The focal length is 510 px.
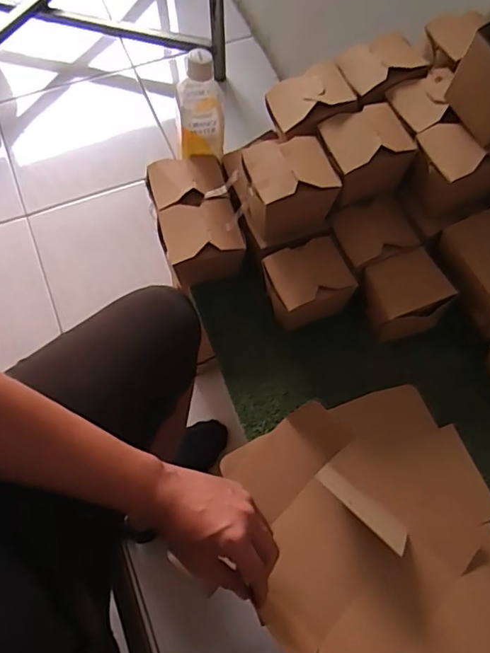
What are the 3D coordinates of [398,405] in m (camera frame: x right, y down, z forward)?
(0.198, 0.102, 0.654)

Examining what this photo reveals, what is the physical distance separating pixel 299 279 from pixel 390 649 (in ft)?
1.417

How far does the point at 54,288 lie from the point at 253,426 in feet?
2.662

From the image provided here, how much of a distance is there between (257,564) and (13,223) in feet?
3.689

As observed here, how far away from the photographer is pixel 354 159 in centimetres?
62.2

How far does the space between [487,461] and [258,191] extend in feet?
1.436

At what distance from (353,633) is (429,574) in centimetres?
11.0

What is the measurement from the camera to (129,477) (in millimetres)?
465

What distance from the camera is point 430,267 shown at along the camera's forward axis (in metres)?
0.643

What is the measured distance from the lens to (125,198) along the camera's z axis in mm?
1351

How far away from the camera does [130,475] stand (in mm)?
466

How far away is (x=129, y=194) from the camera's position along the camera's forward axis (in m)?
1.353

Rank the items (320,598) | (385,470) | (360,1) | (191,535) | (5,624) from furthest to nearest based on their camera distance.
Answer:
(360,1) → (385,470) → (320,598) → (191,535) → (5,624)

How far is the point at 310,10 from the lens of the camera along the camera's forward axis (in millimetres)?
1507

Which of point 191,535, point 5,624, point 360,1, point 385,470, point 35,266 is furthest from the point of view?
point 360,1

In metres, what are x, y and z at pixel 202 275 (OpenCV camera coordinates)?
(-0.055, -0.067, 0.690)

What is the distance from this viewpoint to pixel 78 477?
45.1 cm

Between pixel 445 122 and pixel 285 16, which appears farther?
pixel 285 16

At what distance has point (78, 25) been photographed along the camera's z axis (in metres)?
1.542

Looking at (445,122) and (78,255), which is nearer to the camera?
(445,122)

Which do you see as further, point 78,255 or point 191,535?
point 78,255

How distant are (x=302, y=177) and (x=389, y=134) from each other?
127mm

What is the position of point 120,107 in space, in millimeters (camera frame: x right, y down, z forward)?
(-456, -803, 1955)
